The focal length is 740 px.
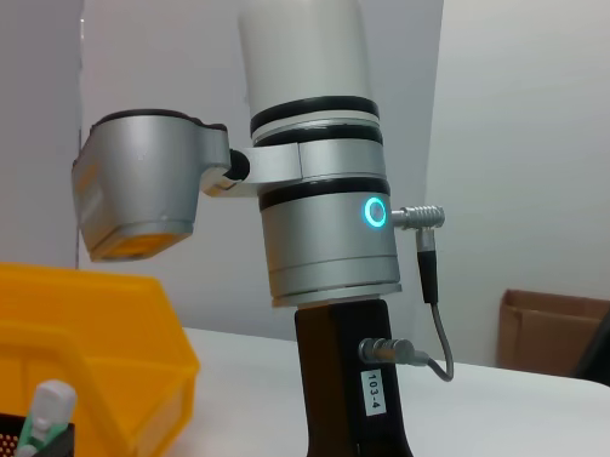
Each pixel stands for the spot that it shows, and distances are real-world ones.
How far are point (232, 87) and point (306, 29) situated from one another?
516mm

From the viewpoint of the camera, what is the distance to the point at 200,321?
874 millimetres

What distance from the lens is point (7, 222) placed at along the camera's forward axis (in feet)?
2.38

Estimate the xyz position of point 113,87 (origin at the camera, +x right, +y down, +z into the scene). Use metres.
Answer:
(-0.215, -0.158, 0.843)

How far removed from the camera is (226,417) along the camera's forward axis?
23.16 inches

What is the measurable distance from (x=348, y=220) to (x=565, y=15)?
239.7cm

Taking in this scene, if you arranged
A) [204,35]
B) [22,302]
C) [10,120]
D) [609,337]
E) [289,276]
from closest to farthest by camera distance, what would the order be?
1. [289,276]
2. [22,302]
3. [10,120]
4. [204,35]
5. [609,337]

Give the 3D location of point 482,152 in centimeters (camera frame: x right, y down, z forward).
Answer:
(61.5, -26.6, 256.6)

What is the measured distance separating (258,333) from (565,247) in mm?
1993

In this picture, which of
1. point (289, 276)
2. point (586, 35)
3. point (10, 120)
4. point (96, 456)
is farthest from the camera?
point (586, 35)

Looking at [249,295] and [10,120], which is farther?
[249,295]

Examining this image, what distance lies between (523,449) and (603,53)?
2211mm

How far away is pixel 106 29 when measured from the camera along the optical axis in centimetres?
83.6

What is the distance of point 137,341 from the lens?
51.7cm

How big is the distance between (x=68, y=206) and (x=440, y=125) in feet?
6.23

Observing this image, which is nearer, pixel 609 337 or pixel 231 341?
pixel 231 341

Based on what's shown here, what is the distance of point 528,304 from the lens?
8.638 feet

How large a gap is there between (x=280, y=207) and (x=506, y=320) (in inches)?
95.60

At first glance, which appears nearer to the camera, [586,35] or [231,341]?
[231,341]

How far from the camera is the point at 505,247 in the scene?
262.7 centimetres

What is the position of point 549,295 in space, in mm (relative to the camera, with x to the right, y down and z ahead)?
(868, 237, 2609)

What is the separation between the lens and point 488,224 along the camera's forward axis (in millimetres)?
2615

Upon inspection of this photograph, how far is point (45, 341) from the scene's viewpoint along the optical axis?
38.5cm
